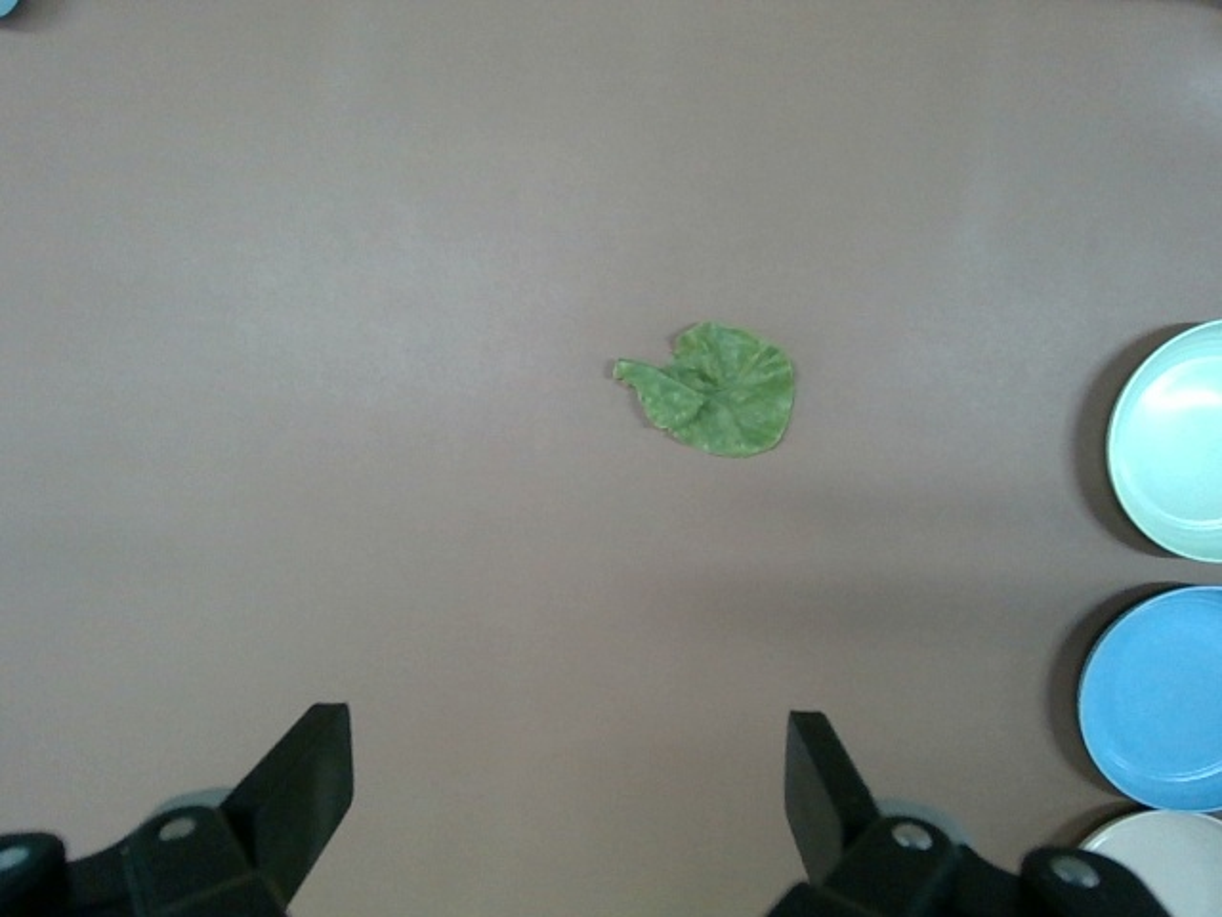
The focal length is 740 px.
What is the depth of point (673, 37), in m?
0.585
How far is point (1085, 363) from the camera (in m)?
0.609
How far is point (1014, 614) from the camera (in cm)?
63.0
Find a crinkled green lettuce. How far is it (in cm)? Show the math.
Position in the image: (722, 396)
Opposite edges: (683, 442), (727, 326)
Span in pixels = sqrt((727 - 683)**2 + (442 - 326)**2) = 124 px
Physical span ~ 10.1 cm
Distance from the camera = focal length * physical span / span in pixels = 740 * 10.1 / 124 = 60.3 cm
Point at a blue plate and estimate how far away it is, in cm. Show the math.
Position in the image: (1152, 677)
Opposite edges: (1150, 600), (1150, 805)
Span in pixels = 805 - 600 = 205 px
Physical span ~ 17.4 cm
Distance from the camera = focal length * physical span / span in pixels = 740 * 17.4 / 205 = 62.8 cm
